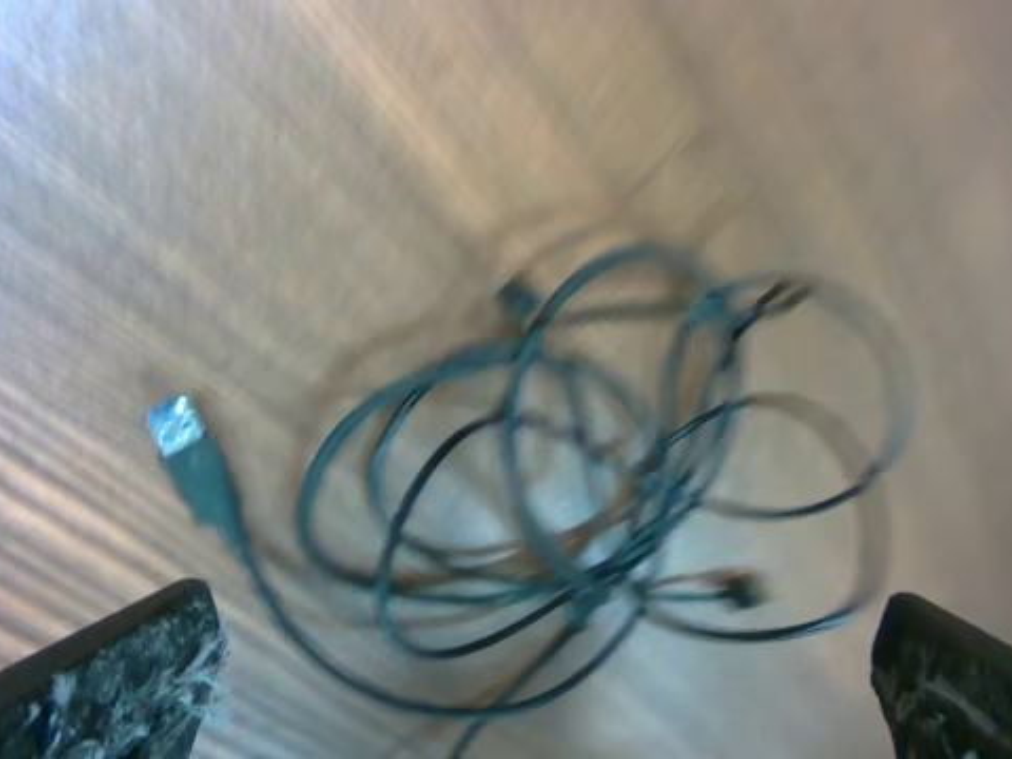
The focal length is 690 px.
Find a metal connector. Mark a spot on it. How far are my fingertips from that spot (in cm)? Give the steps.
Where the fingertips would meet: pixel (549, 623), depth ≈ 9.5 cm
Metal connector: pixel (178, 429), depth ≈ 19.6 cm
Ahead = object depth − fingertip depth = 19.6 − 9.5 = 10.1 cm
Right of the fingertips ≈ -10.8 cm
Down from the fingertips ≈ -2.0 cm
Distance = √(ahead² + right² + down²) = √(10.1² + (-10.8)² + (-2.0)²) = 14.9 cm
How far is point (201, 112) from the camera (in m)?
0.182
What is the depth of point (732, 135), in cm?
26.9
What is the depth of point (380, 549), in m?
0.236
